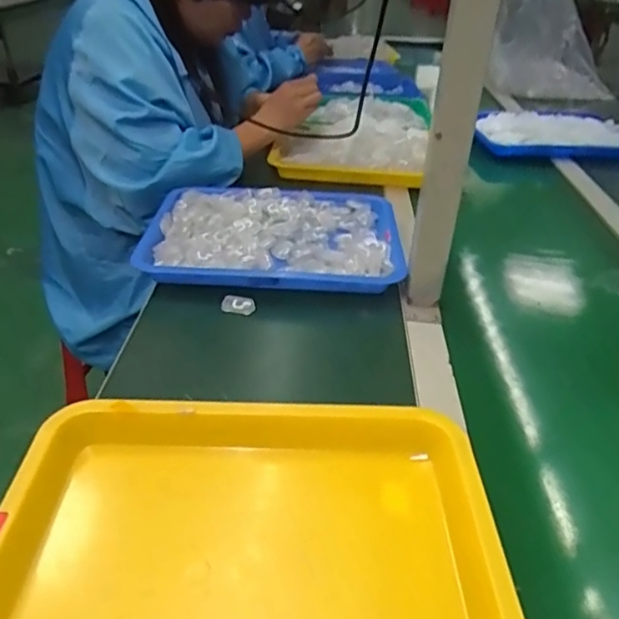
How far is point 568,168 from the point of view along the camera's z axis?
3.768 ft

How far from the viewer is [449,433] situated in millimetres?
452

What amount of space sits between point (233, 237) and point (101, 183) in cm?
34.1

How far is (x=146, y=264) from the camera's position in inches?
26.66

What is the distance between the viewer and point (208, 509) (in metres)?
0.49

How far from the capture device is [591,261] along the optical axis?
4.013ft

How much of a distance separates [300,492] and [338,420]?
0.07 metres

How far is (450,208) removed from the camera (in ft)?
2.03

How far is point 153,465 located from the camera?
1.546 ft

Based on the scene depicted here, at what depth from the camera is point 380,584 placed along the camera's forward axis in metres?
0.47

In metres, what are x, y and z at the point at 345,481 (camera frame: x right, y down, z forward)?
(0.029, 0.139, 0.466)

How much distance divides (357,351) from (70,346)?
0.69 meters

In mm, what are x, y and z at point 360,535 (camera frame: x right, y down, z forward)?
(42, 187, 476)

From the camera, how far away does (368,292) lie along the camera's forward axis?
68.0 cm

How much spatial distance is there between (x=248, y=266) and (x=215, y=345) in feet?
0.34

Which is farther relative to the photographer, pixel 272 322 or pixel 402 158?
pixel 402 158

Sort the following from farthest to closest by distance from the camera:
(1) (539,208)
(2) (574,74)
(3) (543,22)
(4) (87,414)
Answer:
(2) (574,74), (3) (543,22), (1) (539,208), (4) (87,414)

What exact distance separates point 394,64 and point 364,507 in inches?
66.92

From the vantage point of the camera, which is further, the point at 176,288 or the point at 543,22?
the point at 543,22

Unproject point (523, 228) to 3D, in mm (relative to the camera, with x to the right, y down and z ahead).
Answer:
(447, -168, 1216)

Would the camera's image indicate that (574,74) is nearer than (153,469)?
No

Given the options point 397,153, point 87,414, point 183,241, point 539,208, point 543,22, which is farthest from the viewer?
point 543,22

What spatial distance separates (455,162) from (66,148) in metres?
0.72
